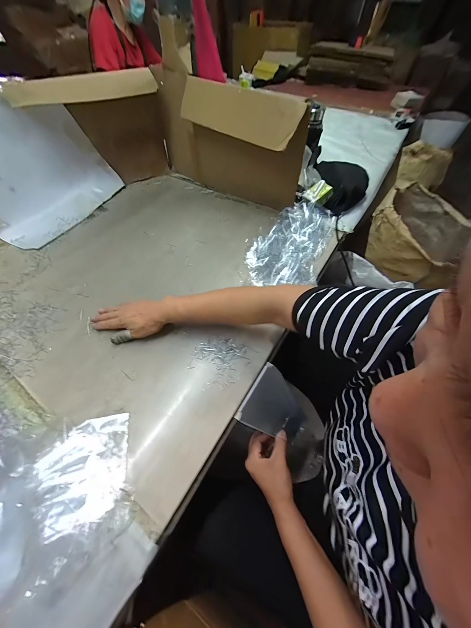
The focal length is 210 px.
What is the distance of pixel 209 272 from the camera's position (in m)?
0.537

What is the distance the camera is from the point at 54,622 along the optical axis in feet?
0.799

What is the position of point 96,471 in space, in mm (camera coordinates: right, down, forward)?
(-205, 233, 317)

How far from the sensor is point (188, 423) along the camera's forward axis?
0.356 metres

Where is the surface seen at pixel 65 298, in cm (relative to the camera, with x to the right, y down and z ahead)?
(-39.5, -3.5, 49.8)

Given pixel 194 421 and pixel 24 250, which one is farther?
pixel 24 250

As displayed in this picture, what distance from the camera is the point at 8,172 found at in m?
0.599

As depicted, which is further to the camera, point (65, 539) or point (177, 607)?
point (177, 607)

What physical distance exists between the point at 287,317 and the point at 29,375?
19.18 inches

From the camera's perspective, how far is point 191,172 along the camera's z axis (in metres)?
0.841

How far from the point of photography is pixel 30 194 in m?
0.644

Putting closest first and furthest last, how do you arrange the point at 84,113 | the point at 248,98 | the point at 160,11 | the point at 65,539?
the point at 65,539
the point at 248,98
the point at 160,11
the point at 84,113

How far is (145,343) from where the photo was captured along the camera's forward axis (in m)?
0.427

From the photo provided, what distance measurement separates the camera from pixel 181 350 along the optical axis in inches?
16.51

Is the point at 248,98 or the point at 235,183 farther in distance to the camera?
the point at 235,183

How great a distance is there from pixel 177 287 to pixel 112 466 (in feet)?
1.160

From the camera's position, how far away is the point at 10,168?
598 mm

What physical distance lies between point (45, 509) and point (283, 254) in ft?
1.993

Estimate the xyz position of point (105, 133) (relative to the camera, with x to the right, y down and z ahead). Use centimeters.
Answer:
(-40.6, -56.4, 66.9)

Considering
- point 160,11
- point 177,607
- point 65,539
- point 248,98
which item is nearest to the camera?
point 65,539

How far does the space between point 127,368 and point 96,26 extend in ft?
5.815

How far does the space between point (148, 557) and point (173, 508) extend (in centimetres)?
5.2

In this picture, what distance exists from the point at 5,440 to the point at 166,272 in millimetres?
410
